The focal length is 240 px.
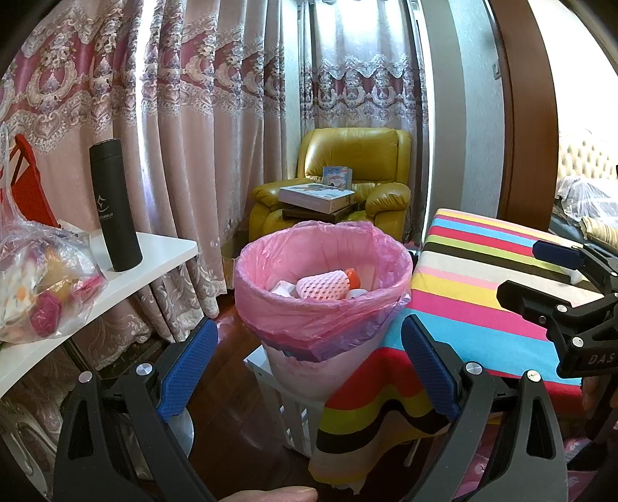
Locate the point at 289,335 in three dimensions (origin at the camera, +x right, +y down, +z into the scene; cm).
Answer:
(-2.1, 8.0, 22.5)

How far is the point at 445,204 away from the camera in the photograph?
4.963 ft

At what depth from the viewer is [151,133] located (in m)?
0.629

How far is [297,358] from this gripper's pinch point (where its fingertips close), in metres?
0.140

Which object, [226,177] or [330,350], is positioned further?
[226,177]

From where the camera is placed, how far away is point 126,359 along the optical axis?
29.91 inches

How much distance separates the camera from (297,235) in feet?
1.355

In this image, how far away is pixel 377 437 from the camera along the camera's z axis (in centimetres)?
24.9

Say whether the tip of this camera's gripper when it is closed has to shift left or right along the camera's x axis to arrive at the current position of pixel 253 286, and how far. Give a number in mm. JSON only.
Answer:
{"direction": "left", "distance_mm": 61}

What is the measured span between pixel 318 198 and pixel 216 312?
779mm

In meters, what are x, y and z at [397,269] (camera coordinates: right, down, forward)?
(0.109, 0.019, 0.288)

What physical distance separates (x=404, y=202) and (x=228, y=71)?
117.2 centimetres

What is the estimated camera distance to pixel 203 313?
113.5 centimetres

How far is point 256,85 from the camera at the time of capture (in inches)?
47.06

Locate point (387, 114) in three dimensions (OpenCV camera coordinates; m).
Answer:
(0.603, -1.118, 1.585)

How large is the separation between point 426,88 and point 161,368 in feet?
6.584

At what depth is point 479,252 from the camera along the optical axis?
14.47 inches

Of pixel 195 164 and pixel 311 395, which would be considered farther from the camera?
pixel 195 164

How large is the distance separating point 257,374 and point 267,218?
0.968 meters

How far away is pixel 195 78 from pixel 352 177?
118.5 cm

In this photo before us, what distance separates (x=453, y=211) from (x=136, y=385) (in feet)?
2.453

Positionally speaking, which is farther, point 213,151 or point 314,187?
point 314,187

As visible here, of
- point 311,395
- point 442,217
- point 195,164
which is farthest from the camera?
point 195,164

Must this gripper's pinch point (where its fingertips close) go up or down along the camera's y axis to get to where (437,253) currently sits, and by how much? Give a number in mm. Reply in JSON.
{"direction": "up", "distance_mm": 37}

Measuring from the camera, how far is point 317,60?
5.059 feet

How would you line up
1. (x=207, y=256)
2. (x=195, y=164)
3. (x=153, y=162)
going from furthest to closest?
(x=207, y=256), (x=195, y=164), (x=153, y=162)

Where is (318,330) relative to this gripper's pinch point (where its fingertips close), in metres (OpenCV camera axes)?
(0.007, 0.036, 0.084)
